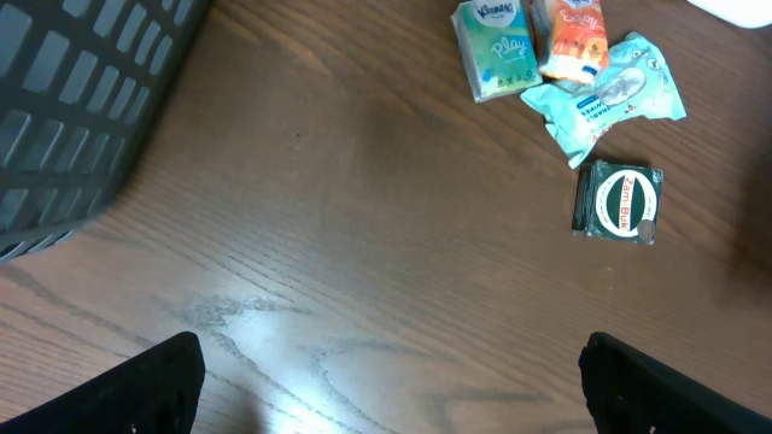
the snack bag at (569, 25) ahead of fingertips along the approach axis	0.251m
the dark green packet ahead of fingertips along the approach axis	0.229m
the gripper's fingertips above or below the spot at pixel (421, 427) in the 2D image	above
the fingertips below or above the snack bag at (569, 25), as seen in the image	below
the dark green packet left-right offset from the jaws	0.190m right
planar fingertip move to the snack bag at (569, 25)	0.134m right and 0.073m up
